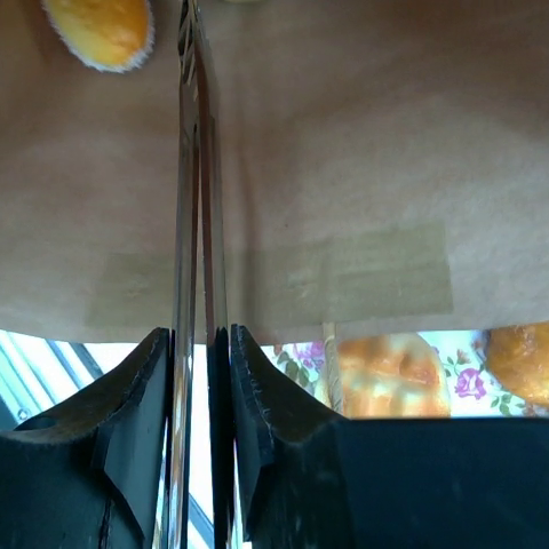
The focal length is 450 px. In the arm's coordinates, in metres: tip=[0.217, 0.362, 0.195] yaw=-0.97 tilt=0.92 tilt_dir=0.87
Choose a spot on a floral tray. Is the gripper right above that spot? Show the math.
Floral tray: at (301, 360)
Spot straight below the gripper: (298, 303)
Offset right in the picture ≈ 0.007 m
Offset up in the picture ≈ -0.036 m
Picture right, in the arm's axes = (cos(yaw), sin(yaw)) = (cos(-0.97), sin(-0.97)) = (0.565, -0.825)
Picture up, in the arm's axes = (-sin(yaw), cos(yaw)) = (0.825, 0.565)
Move = offset right × picture right + offset up × picture up = 0.007 × (0.565, -0.825) + (-0.036) × (0.825, 0.565) = (-0.026, -0.026) m
New position = tip + move = (0.217, 0.362) + (-0.026, -0.026) = (0.191, 0.336) m
Distance to move = √((-0.026)² + (-0.026)²) = 0.037 m
Lined up (within 0.02 m)? 0.037 ≥ 0.02, so no
